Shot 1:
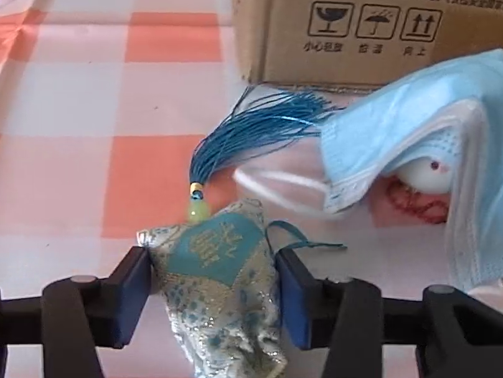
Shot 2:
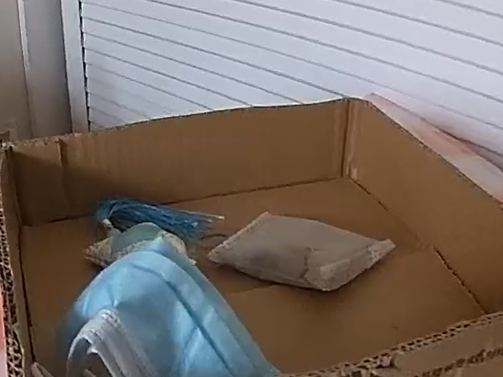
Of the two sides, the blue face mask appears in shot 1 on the right.
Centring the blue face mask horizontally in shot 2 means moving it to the right.
